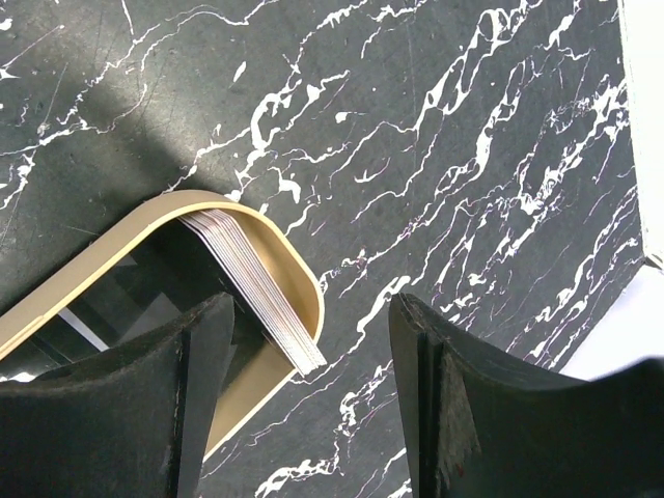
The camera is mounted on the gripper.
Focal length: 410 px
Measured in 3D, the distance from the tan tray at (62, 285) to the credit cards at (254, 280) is 2.7 in.
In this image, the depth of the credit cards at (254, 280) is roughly 6.2 in.
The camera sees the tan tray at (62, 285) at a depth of 5.8 in.
